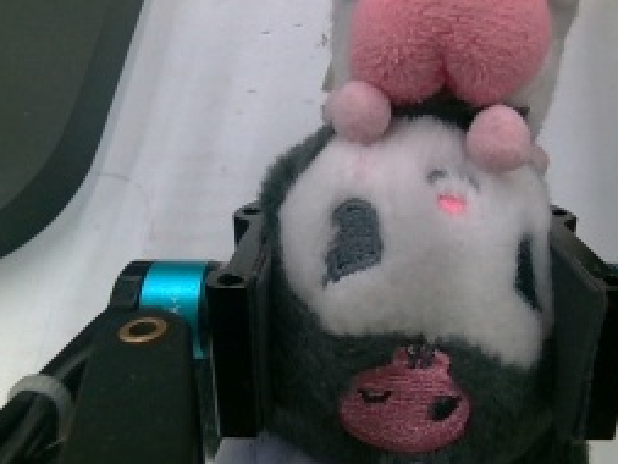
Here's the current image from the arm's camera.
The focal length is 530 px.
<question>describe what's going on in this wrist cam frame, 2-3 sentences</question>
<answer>A soft plush toy with a white face, dark grey hood and pink details sits between two black gripper jaws. It appears upside down over a white surface, with part of a dark object at the upper left. A black arm link with a teal metal part is visible at the lower left.</answer>
<question>what depth is the point at <184, 37> at</question>
<answer>About 304 millimetres.</answer>
<question>Distance of the plush toy at <416, 286> from the lens?</question>
<answer>About 75 millimetres.</answer>
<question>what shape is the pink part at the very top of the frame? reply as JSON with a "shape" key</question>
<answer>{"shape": "heart"}</answer>
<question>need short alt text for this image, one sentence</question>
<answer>A white and dark grey plush character held upside down between black gripper jaws.</answer>
